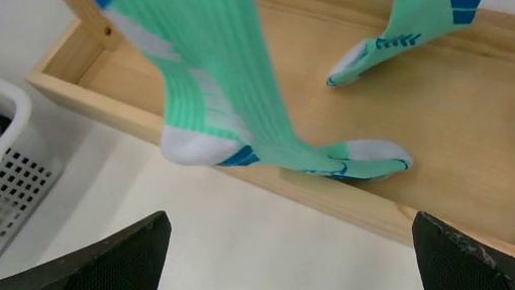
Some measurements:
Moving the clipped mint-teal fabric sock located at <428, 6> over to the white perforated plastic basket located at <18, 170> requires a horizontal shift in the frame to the left.
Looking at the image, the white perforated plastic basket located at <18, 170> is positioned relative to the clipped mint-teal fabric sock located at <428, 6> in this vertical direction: down.
